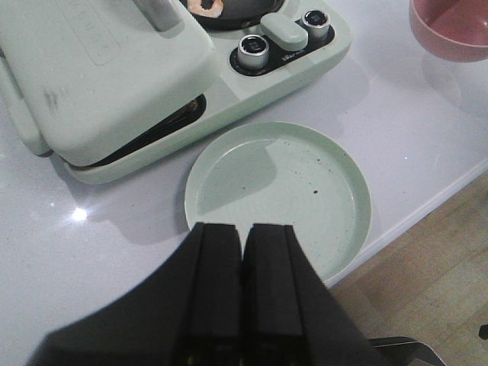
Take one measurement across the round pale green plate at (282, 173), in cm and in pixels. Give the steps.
Real span: about 18.3 cm
Edges: (199, 157), (369, 226)
Apparent span = sqrt((369 - 199)^2 + (226 - 157)^2) = 183 px
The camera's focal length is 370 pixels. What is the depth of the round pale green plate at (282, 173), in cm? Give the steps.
Depth = focal length * real span / apparent span = 370 * 18.3 / 183 = 37.0 cm
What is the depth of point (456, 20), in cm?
49.1
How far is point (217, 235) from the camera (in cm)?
10.8
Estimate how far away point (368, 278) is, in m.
1.143
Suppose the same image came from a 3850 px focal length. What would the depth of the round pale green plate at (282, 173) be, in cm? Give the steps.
Depth = focal length * real span / apparent span = 3850 * 18.3 / 183 = 385.0 cm
